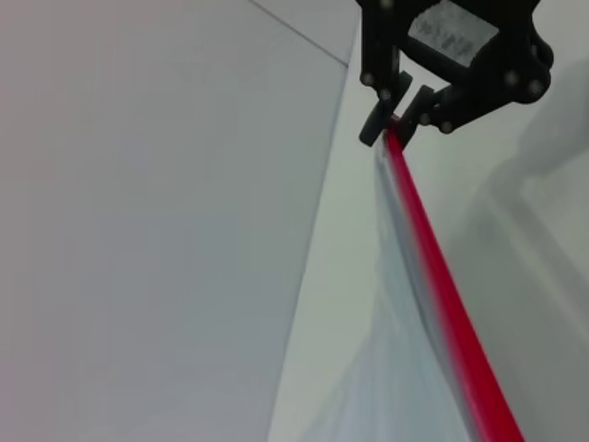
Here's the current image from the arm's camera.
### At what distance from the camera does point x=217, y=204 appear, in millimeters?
The depth is 552 mm.

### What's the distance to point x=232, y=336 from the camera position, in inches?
20.5 in, roughly.

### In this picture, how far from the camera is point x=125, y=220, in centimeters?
That's 51.0 cm.

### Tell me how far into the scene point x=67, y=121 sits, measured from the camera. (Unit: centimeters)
Looks like 51.3 cm.

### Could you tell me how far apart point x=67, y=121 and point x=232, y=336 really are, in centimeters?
It's about 16.0 cm.

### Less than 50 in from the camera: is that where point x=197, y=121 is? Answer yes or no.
Yes.

